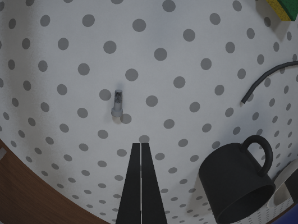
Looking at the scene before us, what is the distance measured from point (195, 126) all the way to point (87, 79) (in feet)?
0.448

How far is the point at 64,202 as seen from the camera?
4.048 ft

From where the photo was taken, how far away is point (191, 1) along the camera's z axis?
12.9cm

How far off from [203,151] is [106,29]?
0.639ft

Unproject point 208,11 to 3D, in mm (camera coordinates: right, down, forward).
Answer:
(62, -103, 134)

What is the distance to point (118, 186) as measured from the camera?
0.231m

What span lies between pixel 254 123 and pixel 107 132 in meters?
0.205

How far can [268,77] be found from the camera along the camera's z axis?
170mm

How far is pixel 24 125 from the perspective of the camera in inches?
6.84

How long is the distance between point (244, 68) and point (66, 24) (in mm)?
205

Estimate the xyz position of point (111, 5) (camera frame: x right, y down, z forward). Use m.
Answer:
(-0.034, -0.102, 0.126)

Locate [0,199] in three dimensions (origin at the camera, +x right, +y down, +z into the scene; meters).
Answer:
(-2.055, 1.267, 1.307)

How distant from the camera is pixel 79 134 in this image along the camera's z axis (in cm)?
18.5

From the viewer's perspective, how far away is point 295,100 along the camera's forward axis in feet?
0.625

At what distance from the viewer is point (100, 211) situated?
0.265 meters

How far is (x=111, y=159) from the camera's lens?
0.670 ft

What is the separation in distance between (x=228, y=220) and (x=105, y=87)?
24.5 centimetres
